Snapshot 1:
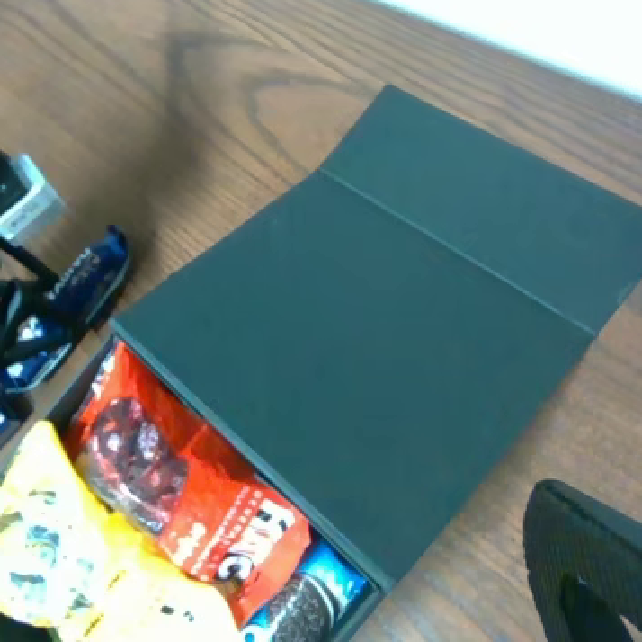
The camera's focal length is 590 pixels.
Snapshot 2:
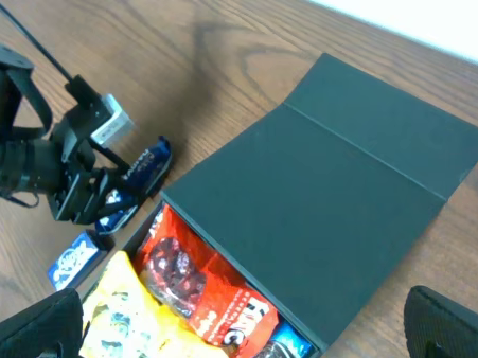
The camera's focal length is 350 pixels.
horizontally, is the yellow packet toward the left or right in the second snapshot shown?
Left

